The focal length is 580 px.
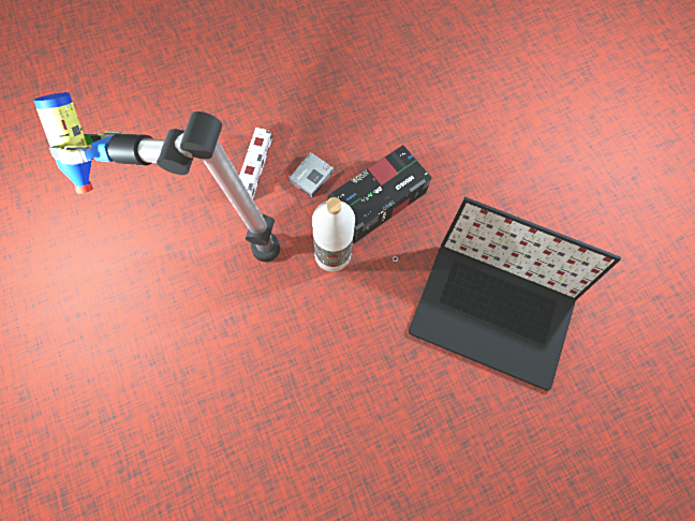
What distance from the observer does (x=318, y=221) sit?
46.56 inches

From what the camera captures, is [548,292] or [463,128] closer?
[548,292]

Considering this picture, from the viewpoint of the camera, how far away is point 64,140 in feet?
3.42

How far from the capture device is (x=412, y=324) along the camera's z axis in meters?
1.37

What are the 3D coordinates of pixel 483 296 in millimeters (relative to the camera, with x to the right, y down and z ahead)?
(326, 86, 1393)

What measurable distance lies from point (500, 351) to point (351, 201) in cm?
49.3

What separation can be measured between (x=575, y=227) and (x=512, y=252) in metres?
0.25

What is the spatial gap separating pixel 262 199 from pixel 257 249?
149 mm

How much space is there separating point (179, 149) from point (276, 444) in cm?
69.3

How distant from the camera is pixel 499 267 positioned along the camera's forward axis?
1404 mm

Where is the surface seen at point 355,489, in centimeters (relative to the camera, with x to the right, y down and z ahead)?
(1.8, 49.0, 126.8)

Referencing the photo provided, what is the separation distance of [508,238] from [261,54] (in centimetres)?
85.2

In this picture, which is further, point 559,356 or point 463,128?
point 463,128

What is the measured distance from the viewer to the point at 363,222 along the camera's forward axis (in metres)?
1.35

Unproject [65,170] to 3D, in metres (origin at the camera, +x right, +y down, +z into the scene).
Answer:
(-0.516, -0.165, 1.073)

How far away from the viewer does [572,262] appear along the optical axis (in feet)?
4.19

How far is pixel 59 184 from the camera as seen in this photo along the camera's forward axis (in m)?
1.46

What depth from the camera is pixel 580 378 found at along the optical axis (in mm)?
1352

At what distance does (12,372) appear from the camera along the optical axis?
4.331ft

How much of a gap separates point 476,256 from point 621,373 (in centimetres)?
42.9
